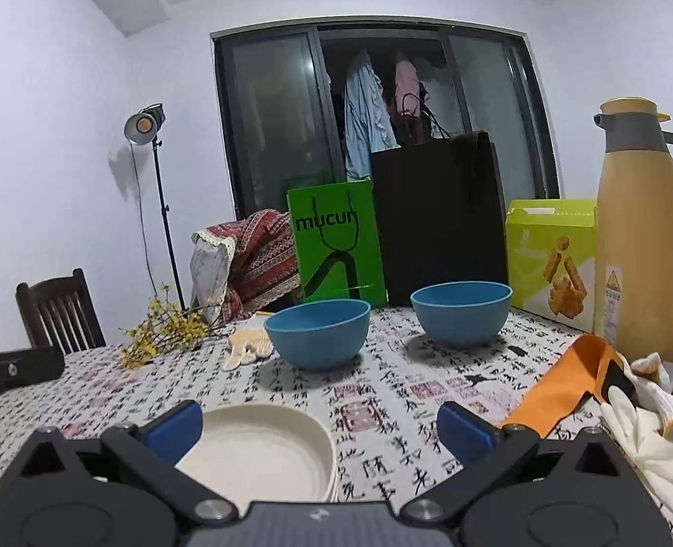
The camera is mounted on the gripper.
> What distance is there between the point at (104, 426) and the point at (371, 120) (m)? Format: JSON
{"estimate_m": 2.85}
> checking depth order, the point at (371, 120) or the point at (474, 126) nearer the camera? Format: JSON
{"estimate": "point at (474, 126)"}
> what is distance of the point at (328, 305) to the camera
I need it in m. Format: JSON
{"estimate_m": 0.58}
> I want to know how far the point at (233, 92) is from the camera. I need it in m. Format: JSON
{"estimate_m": 2.12}
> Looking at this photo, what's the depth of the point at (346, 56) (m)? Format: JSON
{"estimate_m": 2.68}
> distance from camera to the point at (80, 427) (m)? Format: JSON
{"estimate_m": 0.37}
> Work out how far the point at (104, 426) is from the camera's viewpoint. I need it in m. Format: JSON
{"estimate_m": 0.37}
